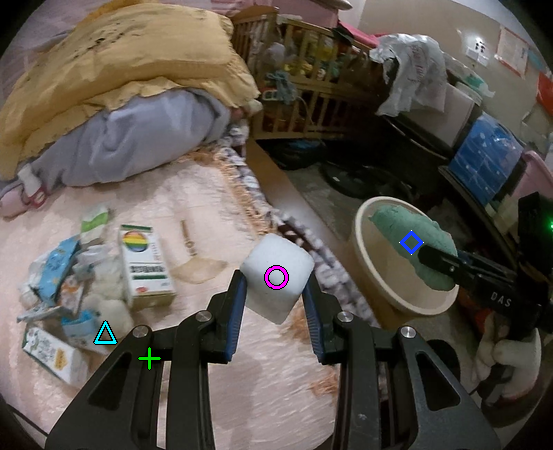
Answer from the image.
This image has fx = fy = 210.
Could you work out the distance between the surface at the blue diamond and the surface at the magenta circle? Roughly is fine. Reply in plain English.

Around 146 mm.

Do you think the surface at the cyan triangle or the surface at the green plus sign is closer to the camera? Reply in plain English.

It looks like the surface at the green plus sign is nearer.

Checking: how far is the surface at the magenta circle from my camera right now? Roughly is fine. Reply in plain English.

107 mm or so.

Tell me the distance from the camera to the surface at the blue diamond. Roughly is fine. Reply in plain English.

Somewhere near 173 mm.

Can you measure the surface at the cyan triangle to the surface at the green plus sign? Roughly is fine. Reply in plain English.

Best guess: 171 mm.

